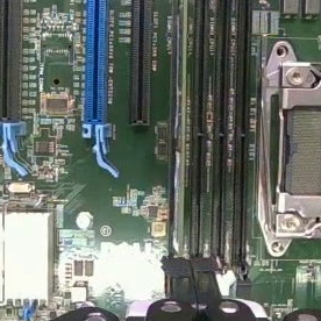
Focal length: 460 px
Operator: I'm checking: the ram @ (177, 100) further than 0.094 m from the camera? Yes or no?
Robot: yes
